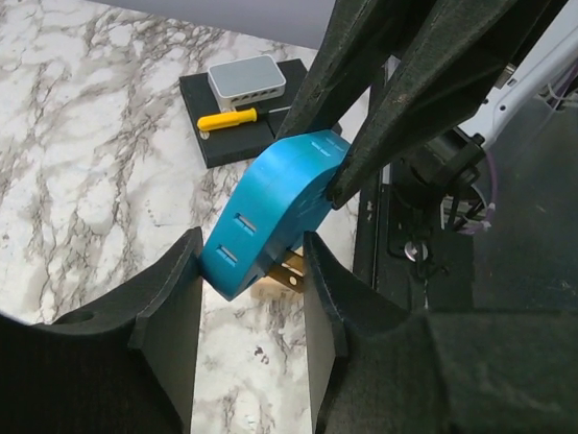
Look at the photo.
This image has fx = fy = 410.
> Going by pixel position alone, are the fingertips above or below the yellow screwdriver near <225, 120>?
In the image, the fingertips are below the yellow screwdriver near <225, 120>.
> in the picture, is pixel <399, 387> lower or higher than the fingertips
Pixel <399, 387> is lower in the picture.
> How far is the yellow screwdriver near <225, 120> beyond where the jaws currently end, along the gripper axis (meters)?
The yellow screwdriver near <225, 120> is 0.354 m ahead.
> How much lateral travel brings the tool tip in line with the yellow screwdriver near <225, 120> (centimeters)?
Should be 5.7 cm to the left.
